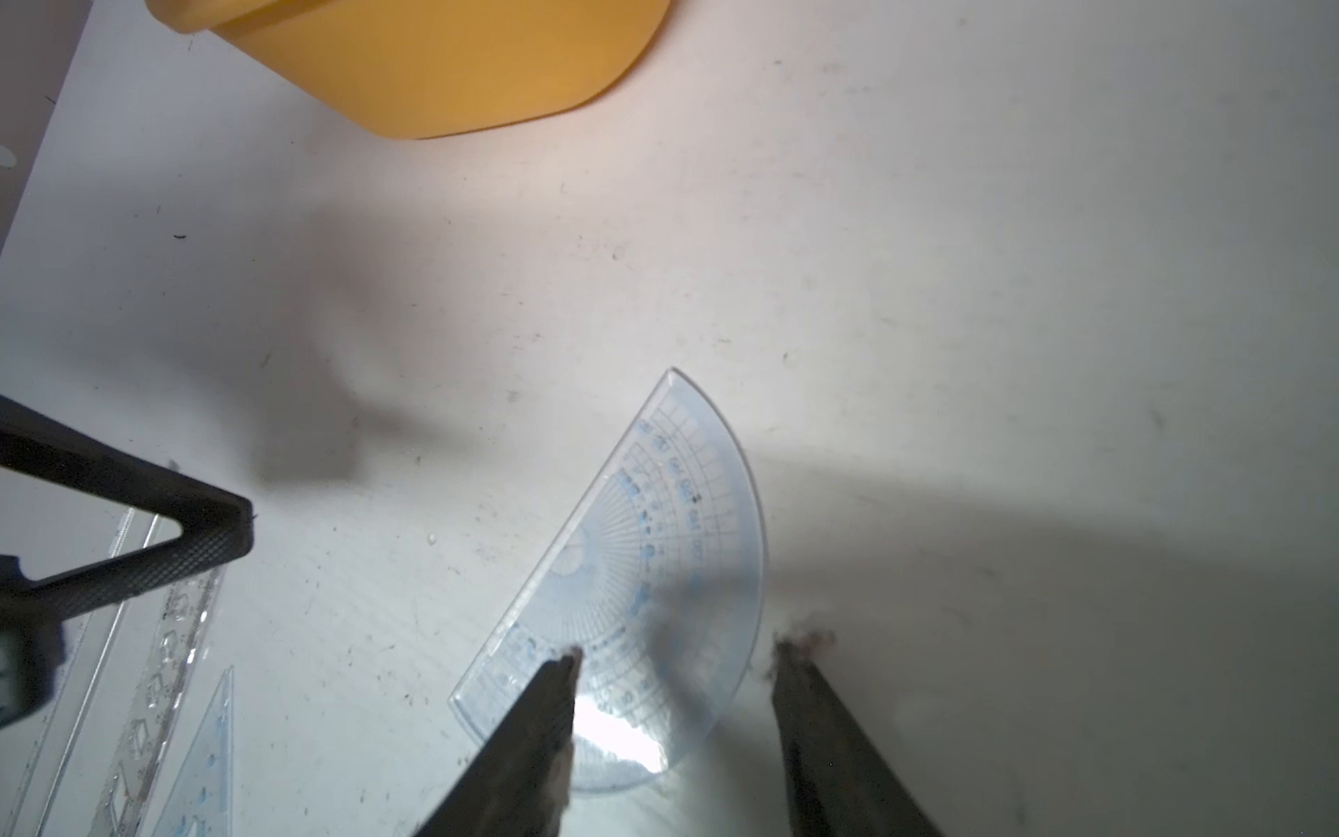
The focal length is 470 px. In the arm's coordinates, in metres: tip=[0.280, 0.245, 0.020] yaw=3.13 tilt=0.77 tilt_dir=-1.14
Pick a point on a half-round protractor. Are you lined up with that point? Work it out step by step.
Half-round protractor: pixel (644, 588)
Spot straight below the gripper: (696, 665)
Gap right in the image: about -0.013 m
Gap up in the image: about 0.015 m
Image right, in the arm's axes = (cos(yaw), sin(yaw)) = (cos(3.13), sin(3.13)) = (-1.000, 0.012)
Image up, in the arm's axes = (-sin(yaw), cos(yaw)) = (-0.012, -1.000)
Move = gap right * image right + gap up * image up = -0.013 * (-1.000, 0.012) + 0.015 * (-0.012, -1.000) = (0.013, -0.015) m
Goal = tip + move = (0.280, 0.245) + (0.013, -0.015) = (0.293, 0.230) m
Length of the move = sqrt(0.013^2 + (-0.015)^2) = 0.01985 m
Lined up (within 0.02 m)? 0.01985 < 0.02, so yes
